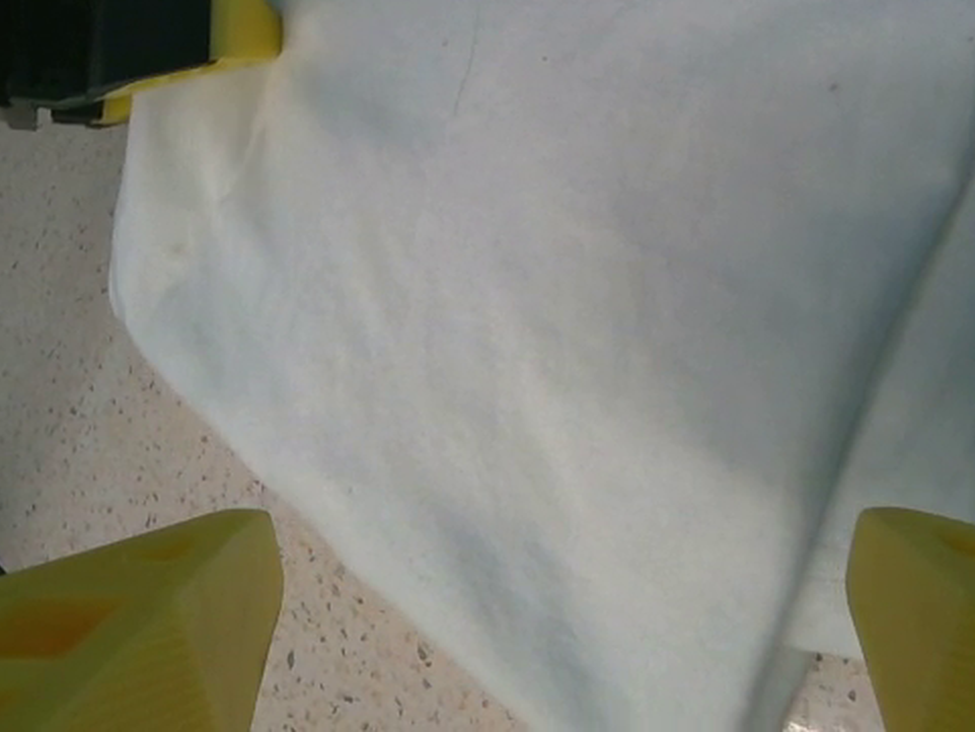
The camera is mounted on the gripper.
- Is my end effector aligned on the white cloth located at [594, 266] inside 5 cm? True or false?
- True.
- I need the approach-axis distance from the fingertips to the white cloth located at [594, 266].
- 11.4 cm.
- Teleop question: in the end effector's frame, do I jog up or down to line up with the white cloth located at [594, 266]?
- Down.
